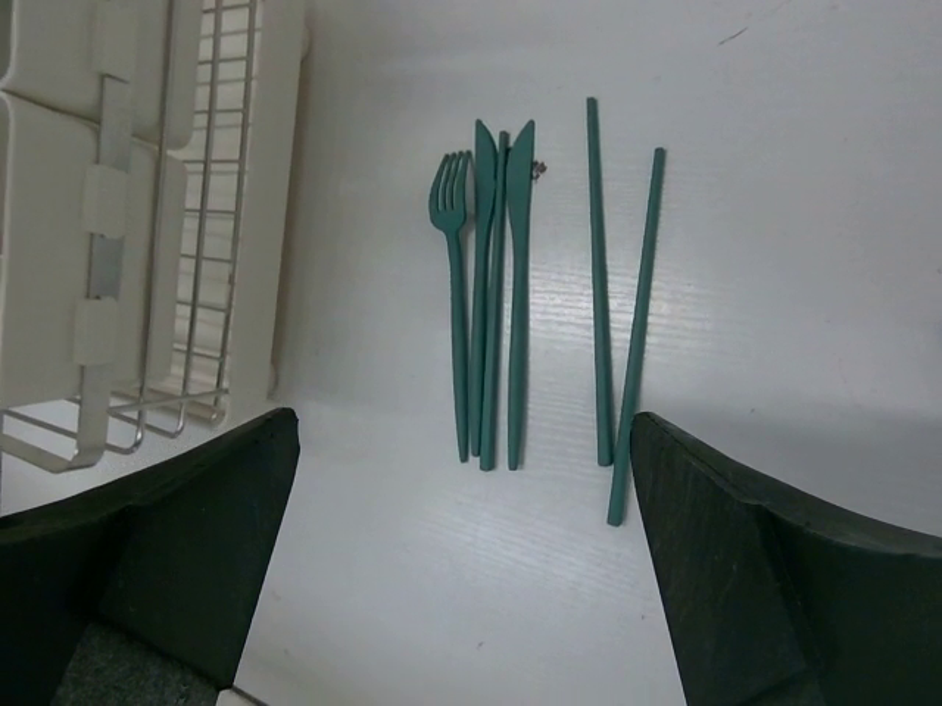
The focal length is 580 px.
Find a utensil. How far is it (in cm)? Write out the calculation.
Location: (521, 153)
Endpoints: (510, 468), (521, 131)
Span in the image = √((521 − 510)² + (468 − 131)²) = 337 px
Physical span ≈ 18.3 cm
Distance = focal length × physical span ÷ span in the image = 580 × 18.3 ÷ 337 = 31.5 cm
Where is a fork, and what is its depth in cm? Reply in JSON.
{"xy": [449, 187], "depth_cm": 32.5}
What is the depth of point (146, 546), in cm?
8.3
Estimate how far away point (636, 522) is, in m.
0.289
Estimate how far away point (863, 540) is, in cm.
6.7
